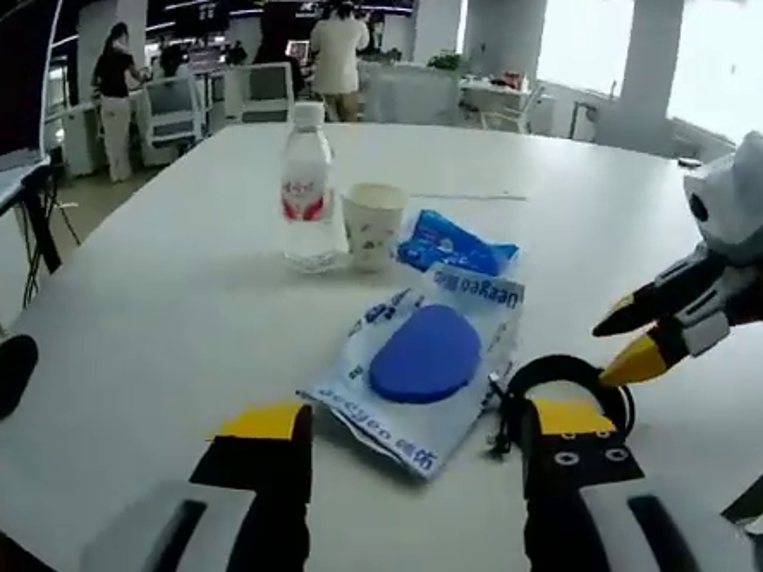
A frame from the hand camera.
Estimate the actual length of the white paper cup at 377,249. I'd say 0.096 metres.
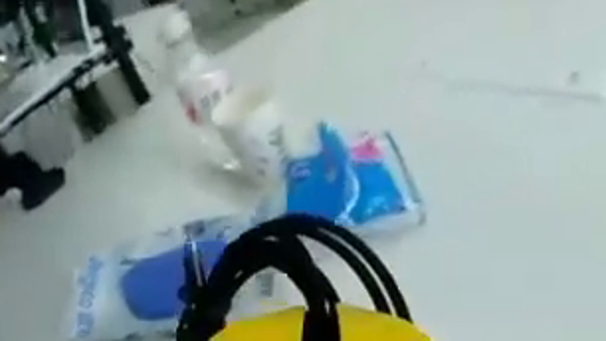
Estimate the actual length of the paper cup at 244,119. I'd say 0.096 metres.
